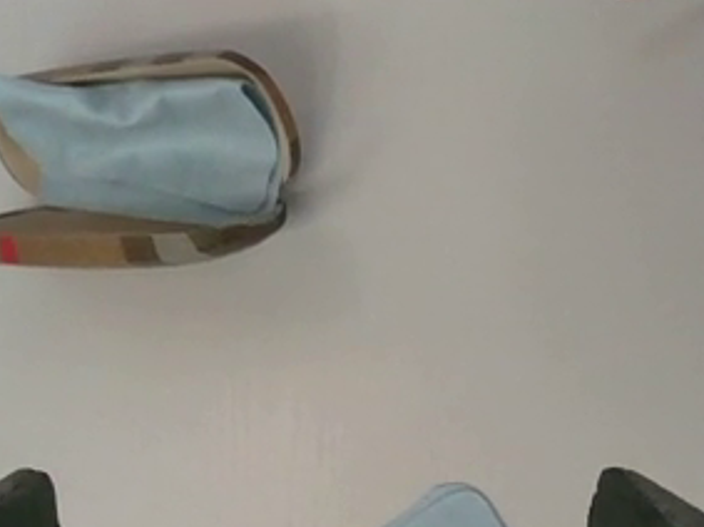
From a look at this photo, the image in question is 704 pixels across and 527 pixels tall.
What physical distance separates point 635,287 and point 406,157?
0.349 feet

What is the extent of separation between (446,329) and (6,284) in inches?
9.15

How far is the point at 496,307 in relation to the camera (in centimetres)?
37.1

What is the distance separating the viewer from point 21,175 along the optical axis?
19.34 inches

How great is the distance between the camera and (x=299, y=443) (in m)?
0.390

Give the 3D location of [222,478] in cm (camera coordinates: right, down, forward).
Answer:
(-4.9, 8.2, 40.2)

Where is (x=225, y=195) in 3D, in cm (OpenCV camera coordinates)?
(-5.1, -2.6, 43.0)

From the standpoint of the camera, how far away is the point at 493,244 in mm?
379

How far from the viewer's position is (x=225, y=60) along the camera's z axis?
39.9cm

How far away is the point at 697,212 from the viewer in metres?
0.347

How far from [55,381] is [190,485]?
94mm

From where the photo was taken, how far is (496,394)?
1.178 ft

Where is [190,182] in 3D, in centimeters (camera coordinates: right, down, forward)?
(-6.6, -3.2, 43.8)

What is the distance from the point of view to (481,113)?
15.84 inches

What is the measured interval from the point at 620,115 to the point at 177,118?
0.551 ft

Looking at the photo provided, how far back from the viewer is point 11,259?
1.406 ft
